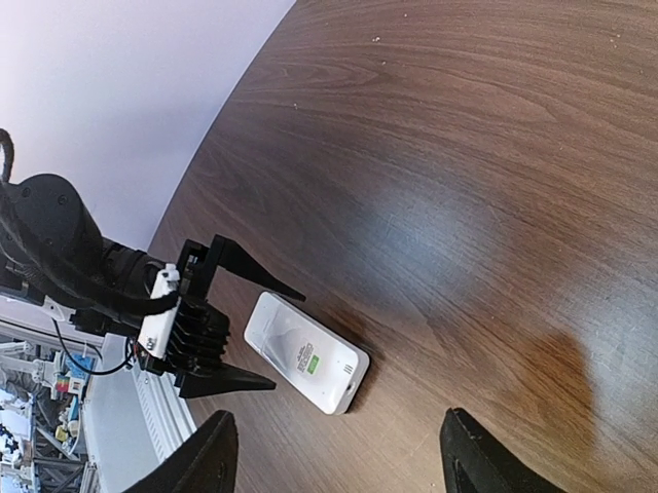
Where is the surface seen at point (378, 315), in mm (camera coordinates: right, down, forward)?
(34, 54, 260)

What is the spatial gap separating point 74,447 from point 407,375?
2.075 meters

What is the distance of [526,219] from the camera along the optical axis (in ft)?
0.677

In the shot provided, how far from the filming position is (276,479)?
10.54 inches

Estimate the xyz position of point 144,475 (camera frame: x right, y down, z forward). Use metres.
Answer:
(-0.311, 0.378, 0.425)

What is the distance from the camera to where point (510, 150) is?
0.228m

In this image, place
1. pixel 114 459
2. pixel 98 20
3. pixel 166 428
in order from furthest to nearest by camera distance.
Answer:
pixel 114 459, pixel 98 20, pixel 166 428

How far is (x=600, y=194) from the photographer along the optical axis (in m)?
0.175

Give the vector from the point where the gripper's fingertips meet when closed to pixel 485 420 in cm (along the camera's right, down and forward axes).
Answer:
(9.2, 5.4, 9.0)

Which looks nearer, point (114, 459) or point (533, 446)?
point (533, 446)

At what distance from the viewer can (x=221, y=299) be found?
41.2cm

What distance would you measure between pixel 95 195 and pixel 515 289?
737 mm

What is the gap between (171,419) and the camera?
411mm

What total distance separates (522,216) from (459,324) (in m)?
0.084

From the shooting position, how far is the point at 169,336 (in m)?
0.157

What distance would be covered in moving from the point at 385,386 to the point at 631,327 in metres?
0.170

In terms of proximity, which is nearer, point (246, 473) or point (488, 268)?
point (488, 268)

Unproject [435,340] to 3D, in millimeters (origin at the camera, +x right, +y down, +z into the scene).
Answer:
(69, 65, 223)

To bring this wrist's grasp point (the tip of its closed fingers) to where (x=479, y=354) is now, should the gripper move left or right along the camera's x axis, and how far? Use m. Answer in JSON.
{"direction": "right", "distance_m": 0.090}

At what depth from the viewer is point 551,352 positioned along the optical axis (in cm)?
17.1

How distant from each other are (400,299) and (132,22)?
700mm

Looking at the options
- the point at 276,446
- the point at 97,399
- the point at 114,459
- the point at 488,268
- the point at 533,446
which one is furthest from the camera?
the point at 97,399

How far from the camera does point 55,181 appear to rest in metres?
0.154

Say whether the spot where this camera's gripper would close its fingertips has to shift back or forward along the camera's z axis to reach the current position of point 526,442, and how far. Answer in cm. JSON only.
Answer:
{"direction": "forward", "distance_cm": 6.8}

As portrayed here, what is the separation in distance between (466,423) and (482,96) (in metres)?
0.263

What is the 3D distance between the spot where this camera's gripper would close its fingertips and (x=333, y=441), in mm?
185

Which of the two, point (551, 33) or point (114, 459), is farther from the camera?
point (114, 459)
